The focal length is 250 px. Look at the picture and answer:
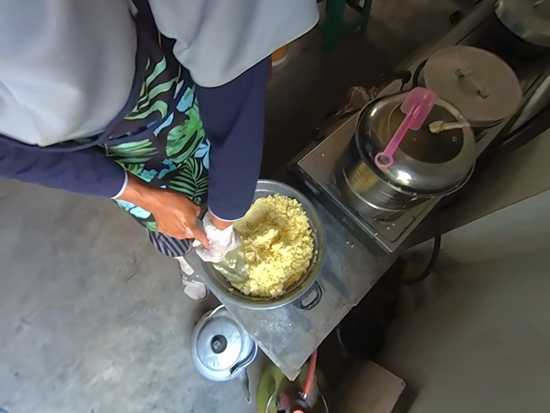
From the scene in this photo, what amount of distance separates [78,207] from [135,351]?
2.295ft

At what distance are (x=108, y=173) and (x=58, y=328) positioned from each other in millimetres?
1029

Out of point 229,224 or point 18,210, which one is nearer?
point 229,224

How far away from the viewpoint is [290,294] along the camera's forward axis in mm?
571

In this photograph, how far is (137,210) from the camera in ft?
2.023

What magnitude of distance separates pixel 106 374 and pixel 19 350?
1.222 ft

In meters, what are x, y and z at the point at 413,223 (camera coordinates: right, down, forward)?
(0.353, 0.043, 0.636)

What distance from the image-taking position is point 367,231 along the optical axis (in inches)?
24.40

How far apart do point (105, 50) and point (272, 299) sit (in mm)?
537

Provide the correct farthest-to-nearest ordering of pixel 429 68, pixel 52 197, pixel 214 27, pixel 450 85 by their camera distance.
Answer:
pixel 52 197 → pixel 429 68 → pixel 450 85 → pixel 214 27

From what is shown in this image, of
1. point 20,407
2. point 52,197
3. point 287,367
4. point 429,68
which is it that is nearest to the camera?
point 287,367

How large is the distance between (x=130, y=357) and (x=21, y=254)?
691mm

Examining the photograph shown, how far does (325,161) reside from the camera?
2.221 feet

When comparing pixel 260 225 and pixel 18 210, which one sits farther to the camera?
pixel 18 210

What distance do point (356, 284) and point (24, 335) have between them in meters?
1.291

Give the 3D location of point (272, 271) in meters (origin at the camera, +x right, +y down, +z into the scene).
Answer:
(-0.005, 0.157, 0.597)

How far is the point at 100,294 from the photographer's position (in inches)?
40.36

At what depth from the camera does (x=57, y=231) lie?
44.38 inches

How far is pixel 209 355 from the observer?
0.818m

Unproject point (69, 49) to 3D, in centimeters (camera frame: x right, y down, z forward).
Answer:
(-9.8, -7.5, 11.9)

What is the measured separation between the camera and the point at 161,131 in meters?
0.404

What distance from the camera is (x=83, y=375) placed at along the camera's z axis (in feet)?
3.086

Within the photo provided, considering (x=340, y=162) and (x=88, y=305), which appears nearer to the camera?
(x=340, y=162)
